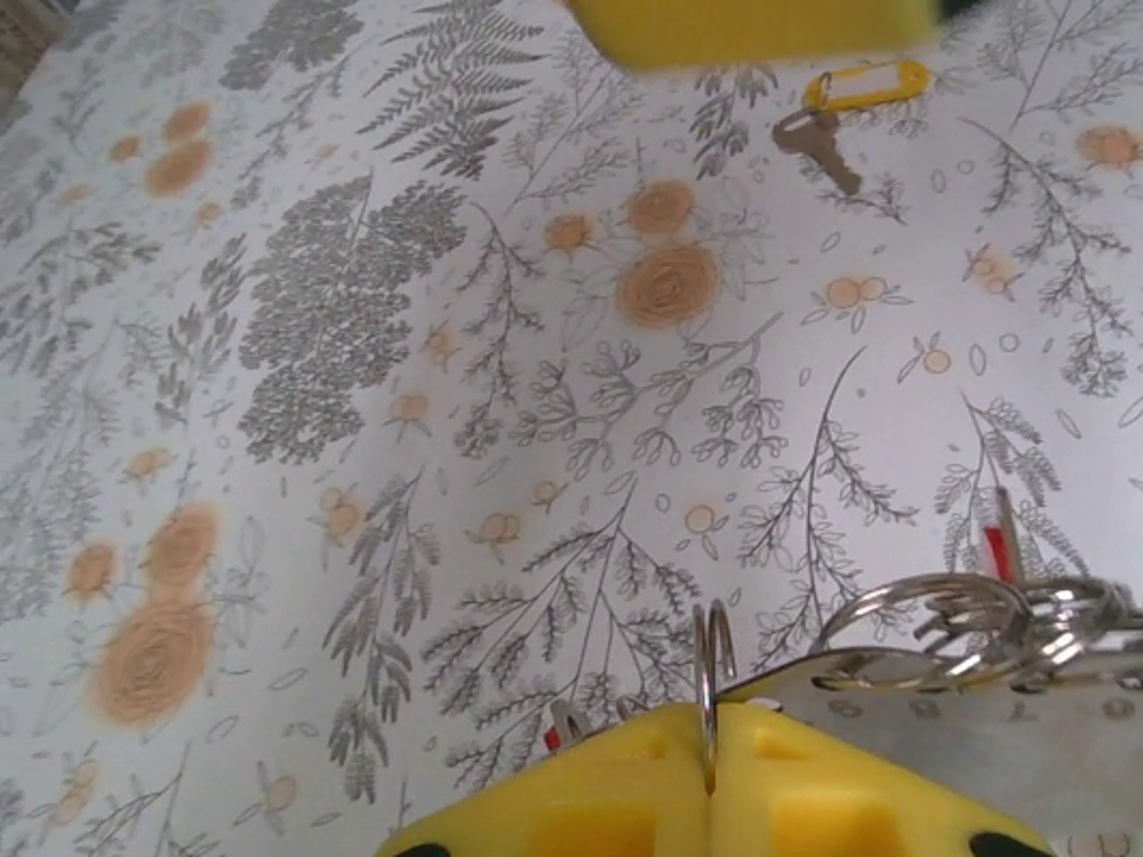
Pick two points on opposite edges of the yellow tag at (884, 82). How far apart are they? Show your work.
Physical size ≈ 5.0 cm
Edge pixels: (805, 97), (929, 75)
Apparent size = √((929 - 805)² + (97 - 75)²) = 126 px
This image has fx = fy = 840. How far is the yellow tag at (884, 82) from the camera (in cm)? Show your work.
Distance = focal length · physical size / apparent size = 840 · 5.0 / 126 = 33.3 cm
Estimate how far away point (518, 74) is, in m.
0.404
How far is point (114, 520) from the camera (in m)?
0.322
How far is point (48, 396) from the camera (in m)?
0.371
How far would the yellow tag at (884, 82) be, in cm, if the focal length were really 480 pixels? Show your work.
Distance = focal length · physical size / apparent size = 480 · 5.0 / 126 = 19.0 cm
